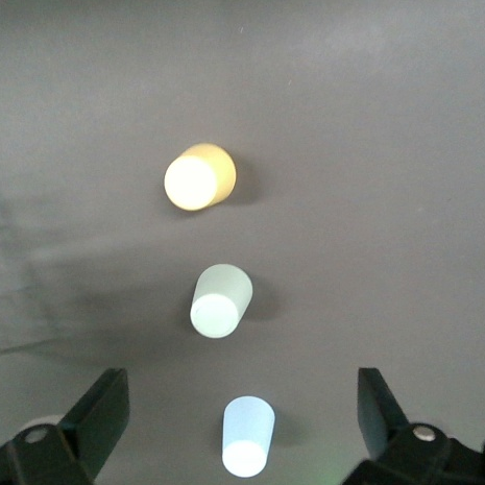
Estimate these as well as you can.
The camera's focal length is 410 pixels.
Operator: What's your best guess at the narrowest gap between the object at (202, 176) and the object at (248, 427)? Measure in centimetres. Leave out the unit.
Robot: 30.0
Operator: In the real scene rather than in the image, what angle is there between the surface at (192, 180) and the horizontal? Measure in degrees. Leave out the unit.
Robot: 2
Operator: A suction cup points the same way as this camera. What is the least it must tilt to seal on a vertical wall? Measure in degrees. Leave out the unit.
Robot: 74
